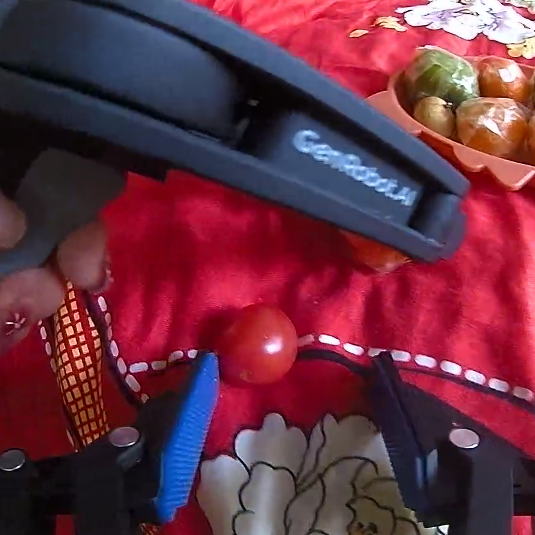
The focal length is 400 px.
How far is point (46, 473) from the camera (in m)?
0.06
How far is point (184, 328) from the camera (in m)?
0.14
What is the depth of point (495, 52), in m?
0.25
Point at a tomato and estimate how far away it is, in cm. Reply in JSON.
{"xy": [256, 349], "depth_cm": 12.5}
